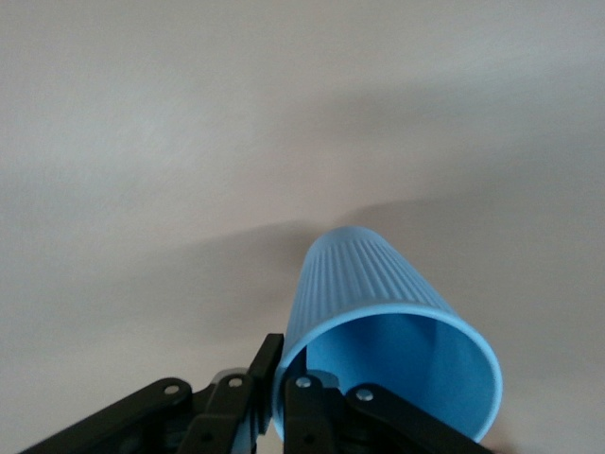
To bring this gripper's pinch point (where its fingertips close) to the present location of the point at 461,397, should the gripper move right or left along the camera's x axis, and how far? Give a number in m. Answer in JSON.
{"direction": "right", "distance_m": 0.074}

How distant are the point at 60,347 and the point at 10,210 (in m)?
0.11

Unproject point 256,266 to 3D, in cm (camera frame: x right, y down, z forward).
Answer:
(-3.7, 2.6, 27.5)

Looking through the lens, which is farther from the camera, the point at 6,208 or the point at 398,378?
the point at 6,208

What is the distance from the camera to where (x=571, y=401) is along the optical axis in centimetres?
32.2

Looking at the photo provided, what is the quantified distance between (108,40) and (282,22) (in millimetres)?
110

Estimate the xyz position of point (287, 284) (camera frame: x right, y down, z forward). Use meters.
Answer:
(-0.013, 0.040, 0.280)

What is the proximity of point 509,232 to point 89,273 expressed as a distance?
12.50 inches

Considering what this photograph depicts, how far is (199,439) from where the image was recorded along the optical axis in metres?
0.09

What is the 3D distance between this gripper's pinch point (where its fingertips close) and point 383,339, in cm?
7.0

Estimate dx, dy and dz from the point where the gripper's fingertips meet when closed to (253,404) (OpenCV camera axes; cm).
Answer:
(-0.6, -0.9, -5.2)

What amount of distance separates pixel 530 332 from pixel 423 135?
189 mm

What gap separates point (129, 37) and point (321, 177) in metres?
0.15

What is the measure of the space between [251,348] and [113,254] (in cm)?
12.8

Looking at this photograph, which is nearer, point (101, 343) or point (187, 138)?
point (187, 138)

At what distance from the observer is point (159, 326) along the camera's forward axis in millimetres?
287

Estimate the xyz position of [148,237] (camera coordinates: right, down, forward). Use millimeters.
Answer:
(-114, 5, 266)

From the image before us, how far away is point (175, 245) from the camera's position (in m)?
0.27

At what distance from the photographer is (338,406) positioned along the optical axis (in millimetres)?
113

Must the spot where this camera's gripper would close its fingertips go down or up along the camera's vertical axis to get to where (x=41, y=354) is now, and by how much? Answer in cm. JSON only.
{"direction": "down", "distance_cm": 3.6}

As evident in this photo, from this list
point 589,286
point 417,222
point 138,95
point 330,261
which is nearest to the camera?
point 330,261

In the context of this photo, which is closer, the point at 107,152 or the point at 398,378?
the point at 398,378

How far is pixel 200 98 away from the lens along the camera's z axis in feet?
0.79

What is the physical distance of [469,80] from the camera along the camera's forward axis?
0.24m

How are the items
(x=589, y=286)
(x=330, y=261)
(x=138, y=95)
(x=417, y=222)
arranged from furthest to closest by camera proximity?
(x=589, y=286) → (x=417, y=222) → (x=138, y=95) → (x=330, y=261)

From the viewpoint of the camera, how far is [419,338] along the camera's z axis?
0.624 ft

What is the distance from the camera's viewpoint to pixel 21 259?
267mm
